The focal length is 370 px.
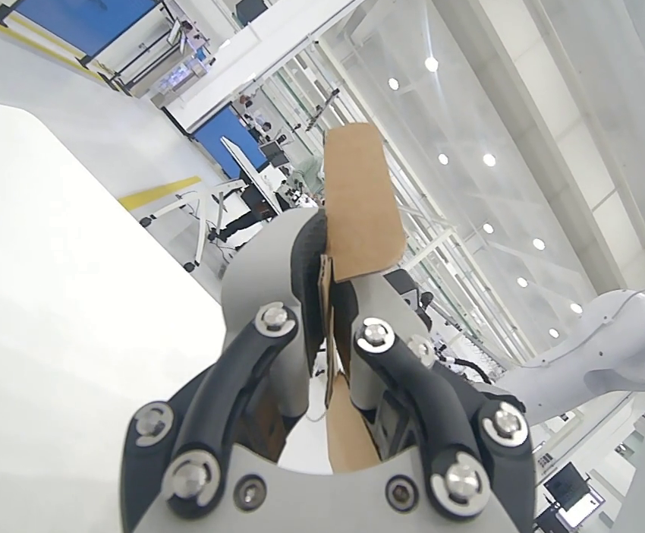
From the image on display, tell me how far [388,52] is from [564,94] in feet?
7.916

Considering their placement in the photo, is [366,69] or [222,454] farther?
[366,69]

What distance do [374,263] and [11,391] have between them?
0.920 ft

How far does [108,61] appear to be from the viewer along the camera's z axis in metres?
3.733

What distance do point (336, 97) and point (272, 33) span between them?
2032 millimetres

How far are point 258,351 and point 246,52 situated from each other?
461.5cm

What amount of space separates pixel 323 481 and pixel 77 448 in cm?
28.3

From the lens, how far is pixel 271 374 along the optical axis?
3.46 inches

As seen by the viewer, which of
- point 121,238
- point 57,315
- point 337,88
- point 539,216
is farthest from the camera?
point 337,88

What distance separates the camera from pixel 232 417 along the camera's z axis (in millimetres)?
75

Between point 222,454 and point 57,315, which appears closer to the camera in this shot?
point 222,454

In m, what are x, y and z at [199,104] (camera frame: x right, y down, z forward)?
(-1.465, -1.940, 4.180)

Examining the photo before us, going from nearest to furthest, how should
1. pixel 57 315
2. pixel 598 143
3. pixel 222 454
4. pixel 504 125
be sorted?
1. pixel 222 454
2. pixel 57 315
3. pixel 598 143
4. pixel 504 125

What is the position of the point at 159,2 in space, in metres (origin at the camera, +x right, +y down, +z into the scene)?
(-1.639, -2.636, 3.353)

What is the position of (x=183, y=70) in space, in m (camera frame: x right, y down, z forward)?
(-1.729, -2.431, 4.275)

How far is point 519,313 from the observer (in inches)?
233.00

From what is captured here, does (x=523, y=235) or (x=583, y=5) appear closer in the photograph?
(x=583, y=5)

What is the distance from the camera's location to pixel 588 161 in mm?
3716

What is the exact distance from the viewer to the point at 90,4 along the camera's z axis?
2832 mm

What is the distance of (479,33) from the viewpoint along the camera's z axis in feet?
11.874

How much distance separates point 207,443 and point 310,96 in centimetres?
622.4

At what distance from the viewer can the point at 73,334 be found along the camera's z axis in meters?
0.332

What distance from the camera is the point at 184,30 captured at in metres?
3.935
